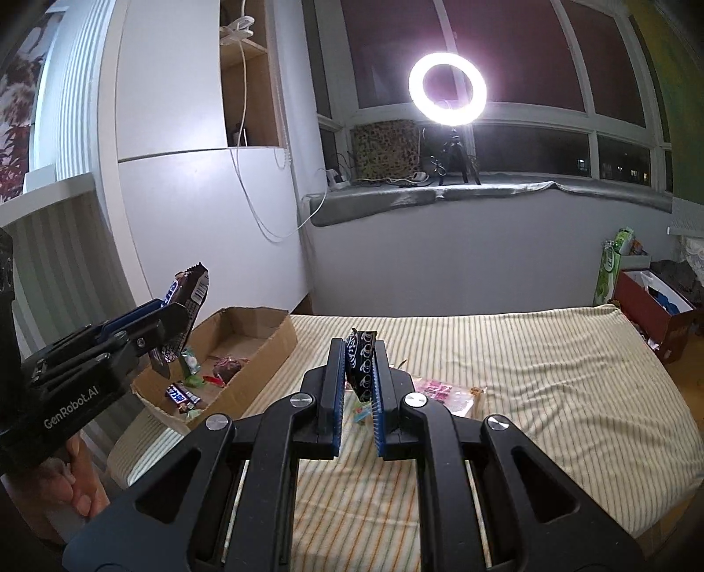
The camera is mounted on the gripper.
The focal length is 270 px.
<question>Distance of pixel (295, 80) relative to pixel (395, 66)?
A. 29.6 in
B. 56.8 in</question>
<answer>A</answer>
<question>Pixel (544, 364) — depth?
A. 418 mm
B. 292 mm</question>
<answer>B</answer>
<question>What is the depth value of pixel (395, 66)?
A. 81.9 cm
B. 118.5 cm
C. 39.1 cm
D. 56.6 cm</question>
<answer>B</answer>
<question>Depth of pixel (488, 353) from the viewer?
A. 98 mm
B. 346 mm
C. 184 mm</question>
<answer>B</answer>
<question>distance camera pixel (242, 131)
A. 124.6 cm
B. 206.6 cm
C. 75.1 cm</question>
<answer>C</answer>
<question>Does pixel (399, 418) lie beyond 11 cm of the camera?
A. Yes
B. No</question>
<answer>B</answer>
